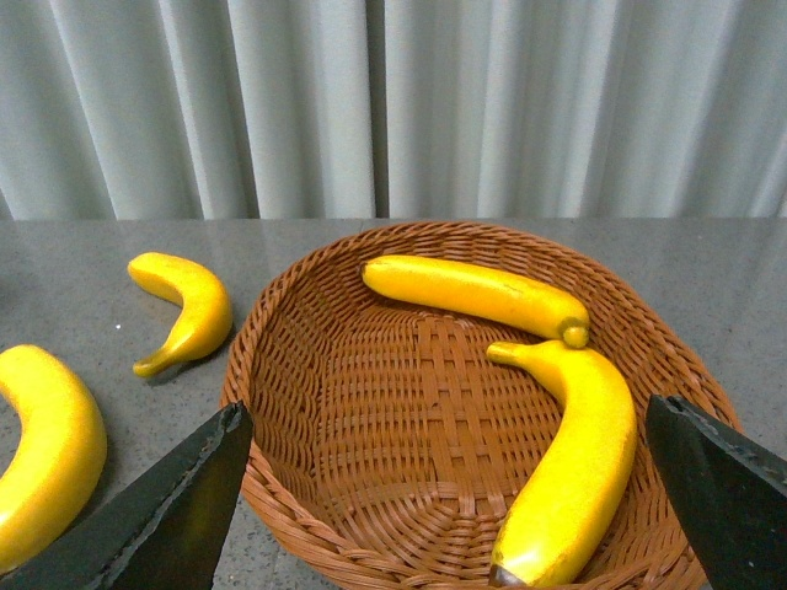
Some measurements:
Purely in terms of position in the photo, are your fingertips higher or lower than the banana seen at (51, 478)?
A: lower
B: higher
B: higher
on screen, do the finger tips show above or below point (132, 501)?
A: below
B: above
B: above
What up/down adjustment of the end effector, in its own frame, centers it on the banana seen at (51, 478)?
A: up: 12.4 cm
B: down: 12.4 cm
B: down: 12.4 cm
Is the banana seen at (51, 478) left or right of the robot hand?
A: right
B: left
B: left
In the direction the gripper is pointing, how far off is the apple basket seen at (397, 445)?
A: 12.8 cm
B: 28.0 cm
A: 12.8 cm
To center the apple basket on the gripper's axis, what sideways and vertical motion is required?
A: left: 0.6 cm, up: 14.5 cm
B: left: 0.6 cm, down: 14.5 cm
B: left: 0.6 cm, down: 14.5 cm
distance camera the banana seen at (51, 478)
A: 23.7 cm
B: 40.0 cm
A: 23.7 cm
